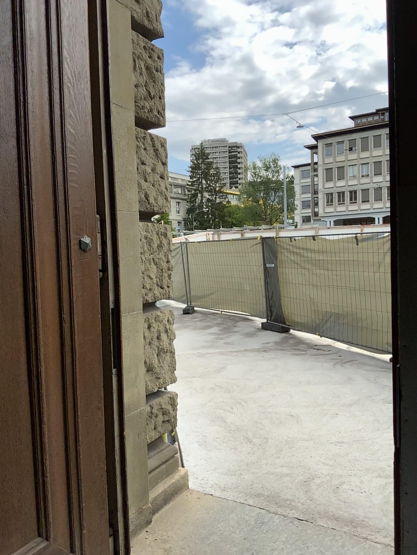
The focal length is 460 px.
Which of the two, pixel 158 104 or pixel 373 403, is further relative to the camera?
pixel 373 403

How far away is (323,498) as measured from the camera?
267 centimetres

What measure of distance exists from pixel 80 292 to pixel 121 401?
571 mm

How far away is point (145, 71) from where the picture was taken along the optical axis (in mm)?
2566

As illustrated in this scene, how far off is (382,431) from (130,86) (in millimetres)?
3165

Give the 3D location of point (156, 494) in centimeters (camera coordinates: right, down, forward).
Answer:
(-30, 123, 259)

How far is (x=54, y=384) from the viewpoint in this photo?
1.63 meters

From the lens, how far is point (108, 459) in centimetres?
191

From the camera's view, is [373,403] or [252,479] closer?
[252,479]

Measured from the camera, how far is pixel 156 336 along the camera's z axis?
2.64 meters

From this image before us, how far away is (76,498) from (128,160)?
1.54 metres

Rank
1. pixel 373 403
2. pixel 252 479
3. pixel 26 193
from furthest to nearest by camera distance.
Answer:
1. pixel 373 403
2. pixel 252 479
3. pixel 26 193

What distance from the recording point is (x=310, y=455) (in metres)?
3.31

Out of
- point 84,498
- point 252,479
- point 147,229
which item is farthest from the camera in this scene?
point 252,479

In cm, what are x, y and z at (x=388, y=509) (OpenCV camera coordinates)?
(100, 130, 257)

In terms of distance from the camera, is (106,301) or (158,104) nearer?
(106,301)

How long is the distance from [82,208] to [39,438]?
0.84 meters

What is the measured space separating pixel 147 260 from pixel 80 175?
2.70ft

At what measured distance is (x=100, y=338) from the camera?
186 centimetres

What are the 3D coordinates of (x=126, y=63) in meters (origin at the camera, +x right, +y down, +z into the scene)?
(-0.42, -1.07, 2.31)

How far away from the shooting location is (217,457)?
10.8ft

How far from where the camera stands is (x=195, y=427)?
156 inches

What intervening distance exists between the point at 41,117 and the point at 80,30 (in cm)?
44
